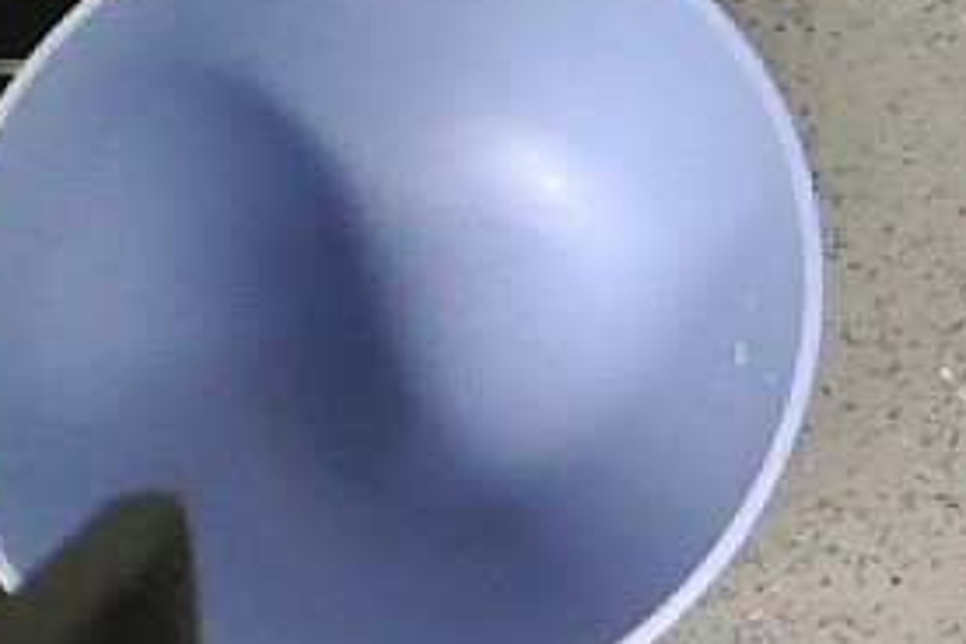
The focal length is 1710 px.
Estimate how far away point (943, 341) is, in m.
0.339
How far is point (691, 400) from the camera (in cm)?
31.5
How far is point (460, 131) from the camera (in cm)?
34.8
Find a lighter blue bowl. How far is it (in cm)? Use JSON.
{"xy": [386, 232], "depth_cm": 34.8}
